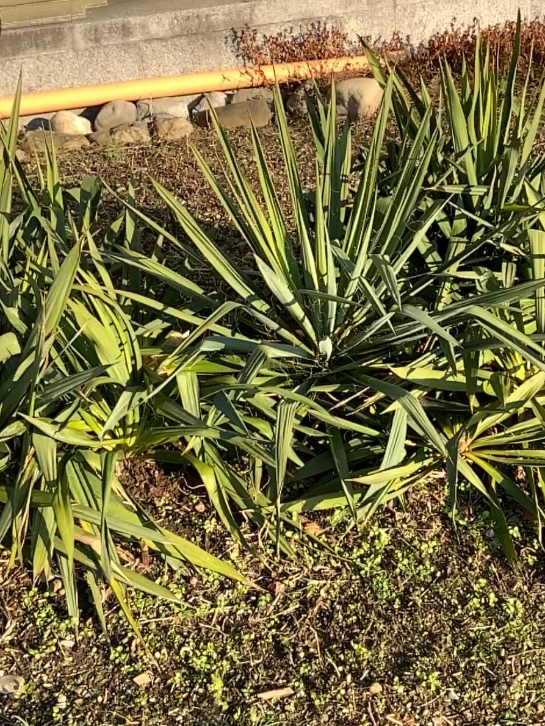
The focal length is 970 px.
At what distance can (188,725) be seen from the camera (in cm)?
174

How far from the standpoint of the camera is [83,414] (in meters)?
2.05

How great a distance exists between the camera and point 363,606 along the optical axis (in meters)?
1.98

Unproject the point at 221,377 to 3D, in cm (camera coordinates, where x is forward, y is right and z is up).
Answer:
(218, -11, -3)

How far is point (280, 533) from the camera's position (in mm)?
2152

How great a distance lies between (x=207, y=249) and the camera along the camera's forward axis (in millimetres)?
2070

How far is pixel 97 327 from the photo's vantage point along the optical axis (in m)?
2.06

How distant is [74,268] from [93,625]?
2.40 feet

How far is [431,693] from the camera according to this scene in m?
1.78

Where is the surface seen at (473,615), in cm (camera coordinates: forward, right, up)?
(194, 40, -50)

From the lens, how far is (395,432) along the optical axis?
2102 millimetres

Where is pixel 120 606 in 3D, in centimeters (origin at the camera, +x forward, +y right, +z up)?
(198, -30, -49)

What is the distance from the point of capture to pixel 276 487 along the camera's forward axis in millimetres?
2208
